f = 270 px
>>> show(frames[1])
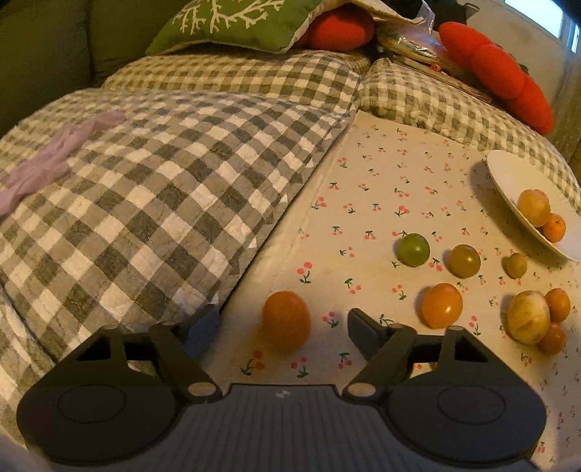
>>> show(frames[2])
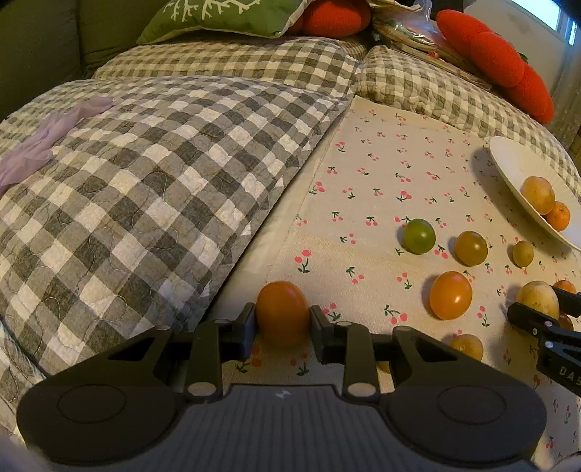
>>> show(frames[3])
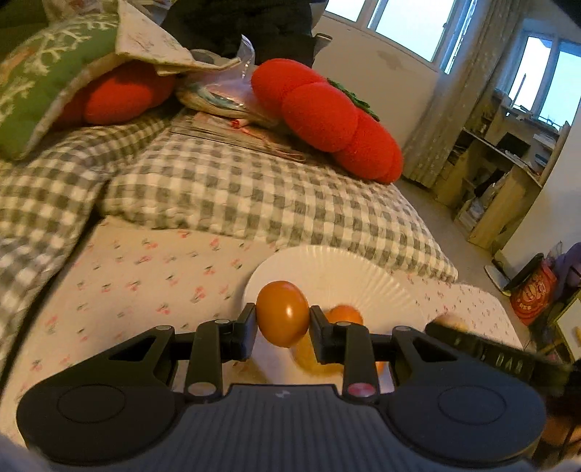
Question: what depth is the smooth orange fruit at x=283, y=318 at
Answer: 135mm

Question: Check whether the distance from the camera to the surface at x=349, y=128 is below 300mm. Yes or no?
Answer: no

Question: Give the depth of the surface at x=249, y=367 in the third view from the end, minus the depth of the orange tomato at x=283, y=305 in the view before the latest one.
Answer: 23mm

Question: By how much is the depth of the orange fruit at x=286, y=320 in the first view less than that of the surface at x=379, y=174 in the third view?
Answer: 312mm

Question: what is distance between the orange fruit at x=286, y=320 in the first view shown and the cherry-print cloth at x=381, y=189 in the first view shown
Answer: 190mm

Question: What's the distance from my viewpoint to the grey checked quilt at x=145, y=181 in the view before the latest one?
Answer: 146mm

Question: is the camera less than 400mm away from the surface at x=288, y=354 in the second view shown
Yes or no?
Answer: yes

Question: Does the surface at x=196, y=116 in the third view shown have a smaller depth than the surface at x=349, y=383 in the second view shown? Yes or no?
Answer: no

